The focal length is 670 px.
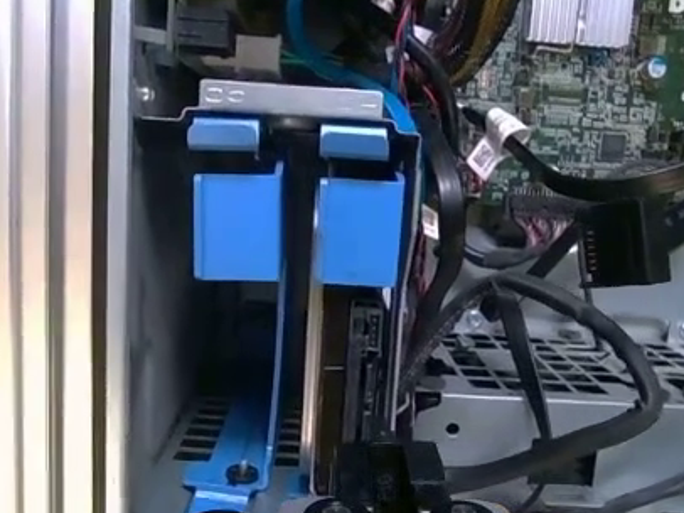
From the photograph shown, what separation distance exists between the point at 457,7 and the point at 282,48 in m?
0.063

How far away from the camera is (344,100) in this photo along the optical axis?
0.523 ft

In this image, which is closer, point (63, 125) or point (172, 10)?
point (172, 10)

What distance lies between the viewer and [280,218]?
0.533ft

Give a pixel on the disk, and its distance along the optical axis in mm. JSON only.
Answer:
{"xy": [347, 338], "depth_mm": 173}

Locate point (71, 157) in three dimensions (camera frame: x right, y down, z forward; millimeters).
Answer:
(-127, -46, 310)

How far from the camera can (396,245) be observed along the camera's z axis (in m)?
0.166

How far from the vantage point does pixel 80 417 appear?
32.7 centimetres

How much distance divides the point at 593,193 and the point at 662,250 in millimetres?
83

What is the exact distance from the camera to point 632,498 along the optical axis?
228 millimetres

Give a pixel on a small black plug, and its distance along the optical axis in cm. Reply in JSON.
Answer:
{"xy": [398, 453], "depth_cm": 14.8}

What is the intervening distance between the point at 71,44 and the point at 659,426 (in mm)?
293

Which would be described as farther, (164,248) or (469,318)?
(469,318)

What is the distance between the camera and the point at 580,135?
0.298m

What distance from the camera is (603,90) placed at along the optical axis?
29.6 cm

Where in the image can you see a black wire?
[651, 399]

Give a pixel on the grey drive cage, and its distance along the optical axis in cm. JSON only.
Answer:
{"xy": [297, 98], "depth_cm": 15.9}

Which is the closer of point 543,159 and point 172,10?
point 172,10

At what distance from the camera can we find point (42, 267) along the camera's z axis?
1.037ft

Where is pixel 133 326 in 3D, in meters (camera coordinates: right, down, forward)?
(-0.054, 0.018, 0.173)

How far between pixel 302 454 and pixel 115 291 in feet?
0.228
